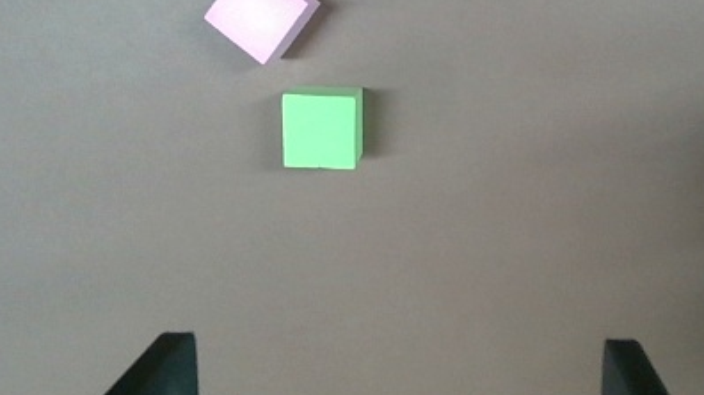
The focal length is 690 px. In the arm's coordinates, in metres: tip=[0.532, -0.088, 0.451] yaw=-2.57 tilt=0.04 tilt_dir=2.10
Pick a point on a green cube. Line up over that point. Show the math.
Green cube: pixel (322, 116)
Going straight down, the gripper lands at: (434, 117)
Offset right in the picture ≈ -0.089 m
Offset up in the picture ≈ 0.011 m
Picture right, in the arm's axes = (cos(yaw), sin(yaw)) = (cos(-2.57), sin(-2.57)) = (-0.841, -0.541)
Picture up, in the arm's axes = (-sin(yaw), cos(yaw)) = (0.541, -0.841)
Move = offset right × picture right + offset up × picture up = -0.089 × (-0.841, -0.541) + 0.011 × (0.541, -0.841) = (0.081, 0.039) m
Goal = tip + move = (0.532, -0.088) + (0.081, 0.039) = (0.613, -0.049) m
Length of the move = √(0.081² + 0.039²) = 0.090 m
Lined up before the move (within 0.02 m)? 0.090 ≥ 0.02, so no
